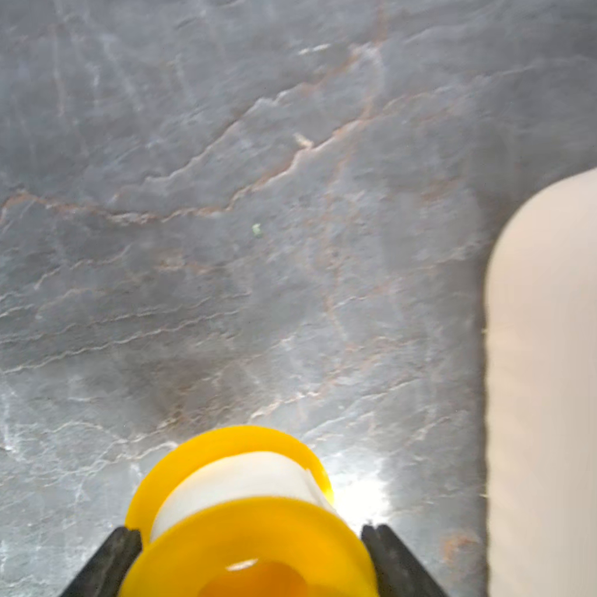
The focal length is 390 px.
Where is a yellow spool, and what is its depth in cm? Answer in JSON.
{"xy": [258, 573], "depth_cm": 8.1}
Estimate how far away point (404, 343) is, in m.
0.16
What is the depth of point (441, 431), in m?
0.17
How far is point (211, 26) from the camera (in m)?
0.14
